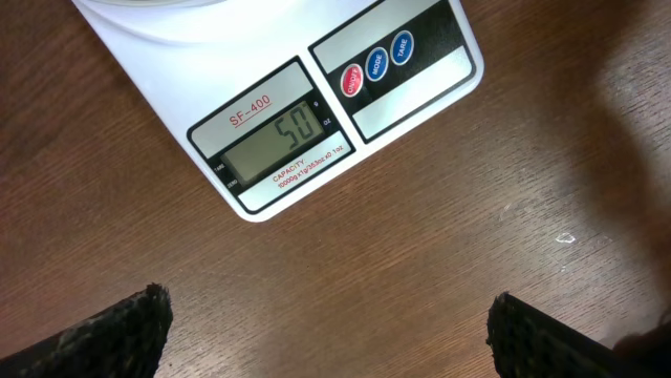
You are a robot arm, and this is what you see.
What's the camera's distance to the surface at [421, 179]? Measure in centimeters.
20.3 cm

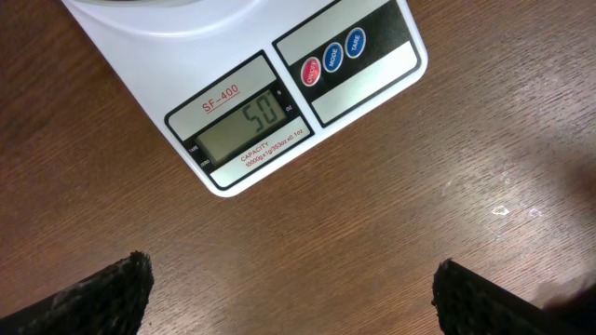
What's the camera's distance to the surface at [135, 140]? Measure in centimeters.
19.4 cm

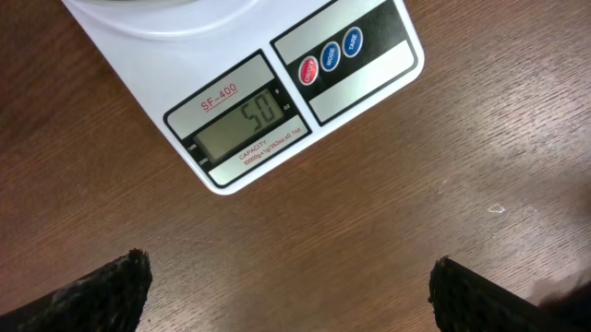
What's the camera's distance to the surface at [312, 186]? Measure in centimeters.
20.7 cm

